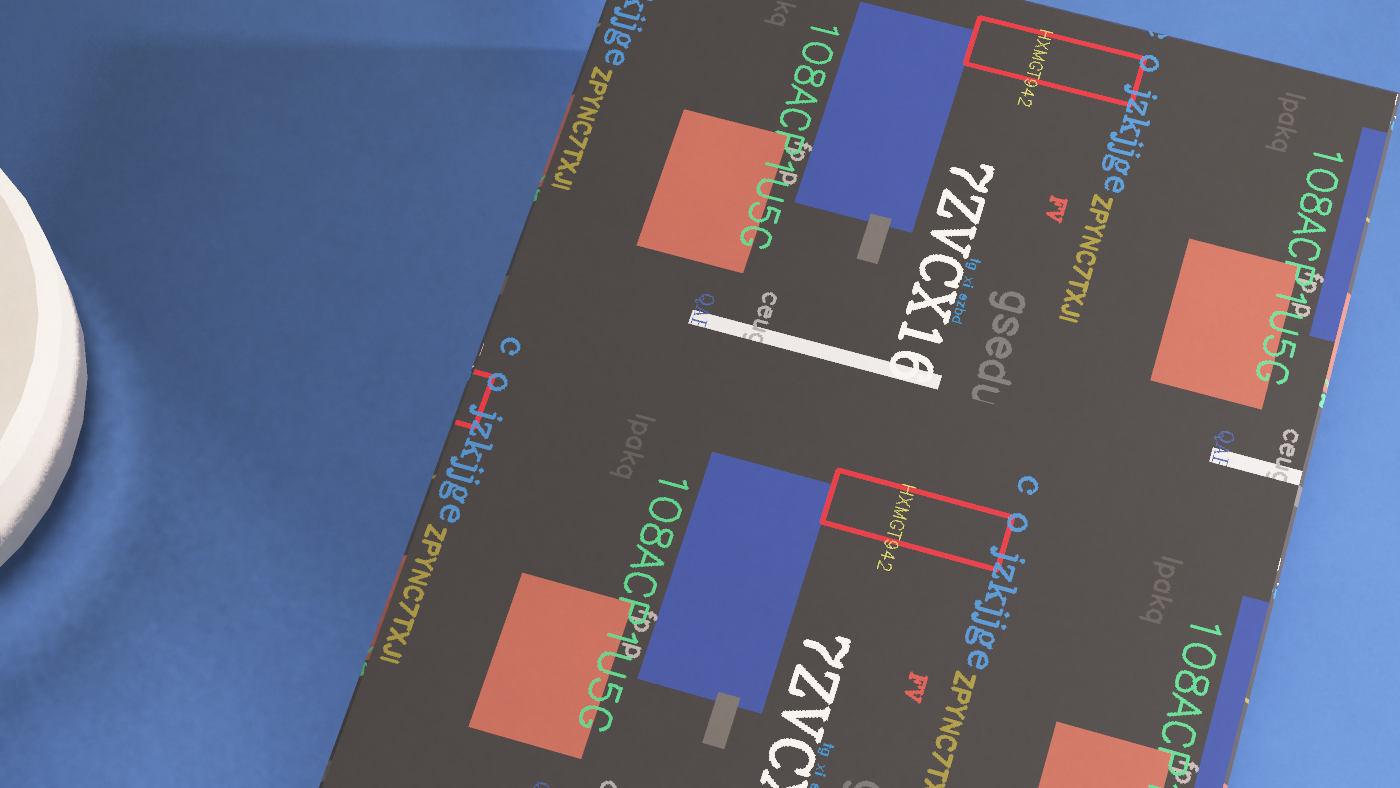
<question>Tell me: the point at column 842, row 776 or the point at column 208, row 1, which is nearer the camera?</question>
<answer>point at column 842, row 776</answer>
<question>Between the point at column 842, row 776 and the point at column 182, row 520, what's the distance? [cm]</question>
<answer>16.7</answer>
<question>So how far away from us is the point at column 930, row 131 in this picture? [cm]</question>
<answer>66.1</answer>
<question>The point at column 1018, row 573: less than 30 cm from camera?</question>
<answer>nope</answer>
